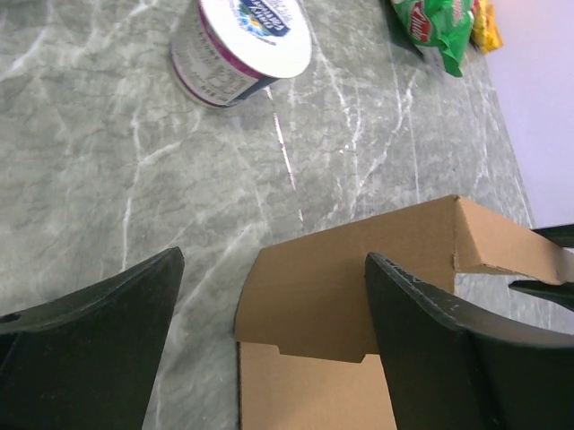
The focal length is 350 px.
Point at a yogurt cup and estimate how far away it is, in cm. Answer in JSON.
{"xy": [234, 47], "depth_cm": 17.0}
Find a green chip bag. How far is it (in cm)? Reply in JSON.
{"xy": [437, 24], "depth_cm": 36.4}
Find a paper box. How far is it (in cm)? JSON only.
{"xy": [311, 367], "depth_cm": 23.6}
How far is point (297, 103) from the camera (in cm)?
28.9
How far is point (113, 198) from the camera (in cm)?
18.1
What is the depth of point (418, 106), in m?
0.436
